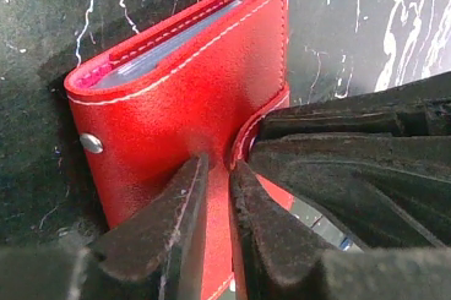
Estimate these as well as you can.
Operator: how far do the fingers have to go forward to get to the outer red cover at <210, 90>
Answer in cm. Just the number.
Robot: 0.9
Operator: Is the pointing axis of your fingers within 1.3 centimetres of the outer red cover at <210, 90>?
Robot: no
